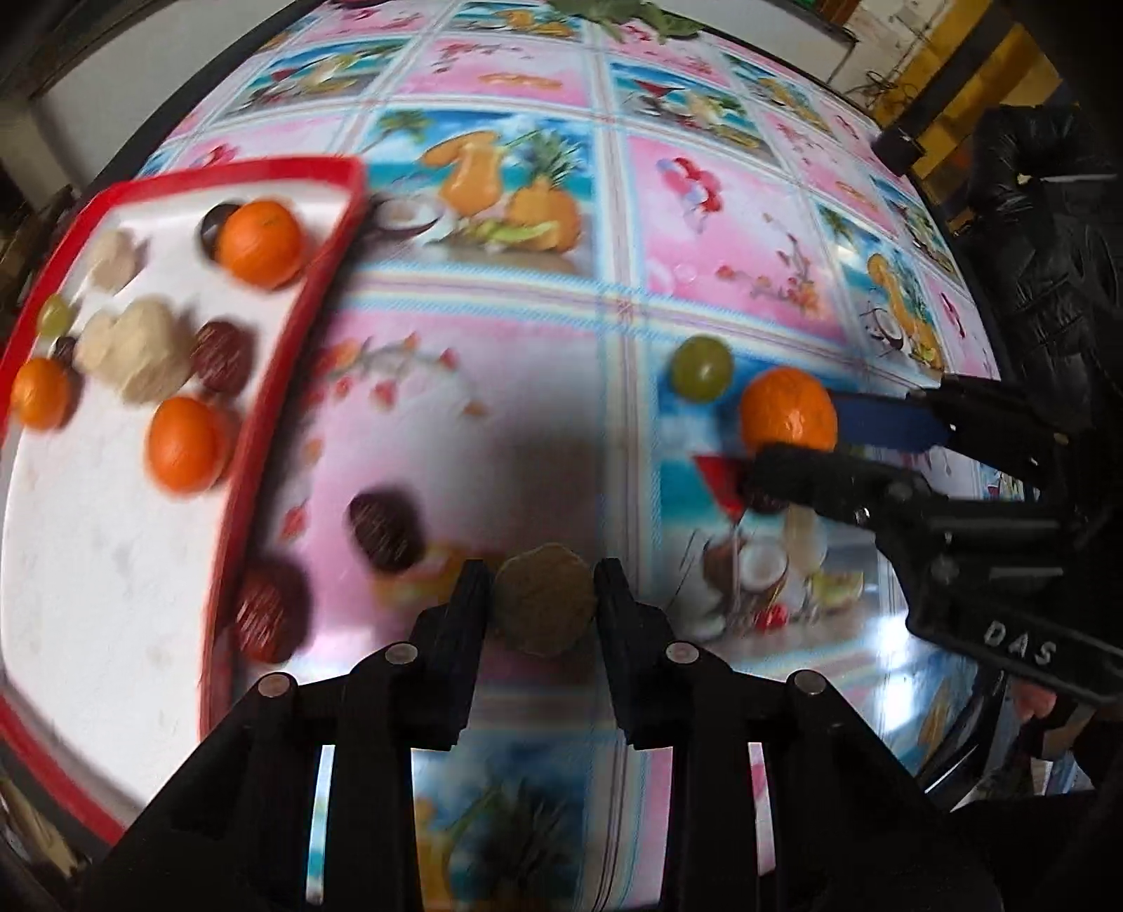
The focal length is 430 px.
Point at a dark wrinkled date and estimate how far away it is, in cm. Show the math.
Pixel: (384, 518)
Edge pixels: (375, 490), (399, 572)
Size in the image = √((399 − 375)² + (572 − 490)²) = 85 px
True size ≈ 2.5 cm
Distance from the camera = focal length × true size / size in the image = 430 × 2.5 / 85 = 12.6 cm
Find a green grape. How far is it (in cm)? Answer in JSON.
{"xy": [703, 359], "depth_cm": 14.4}
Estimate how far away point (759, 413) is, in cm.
12.3
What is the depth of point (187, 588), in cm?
10.8
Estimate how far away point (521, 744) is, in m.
0.118
